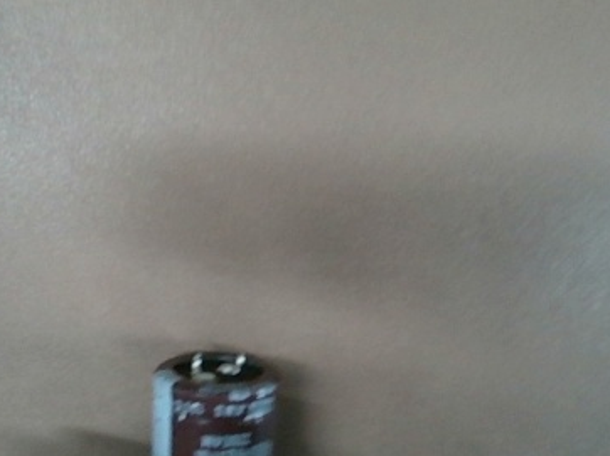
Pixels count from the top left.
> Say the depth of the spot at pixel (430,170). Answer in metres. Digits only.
0.167
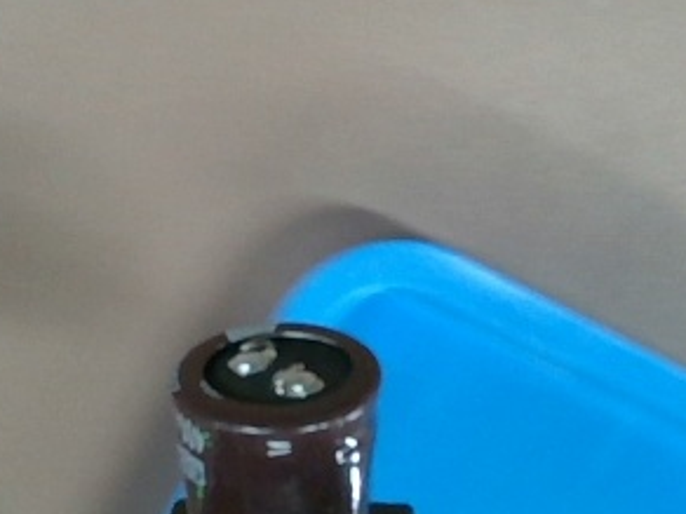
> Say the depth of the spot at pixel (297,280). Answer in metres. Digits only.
0.284
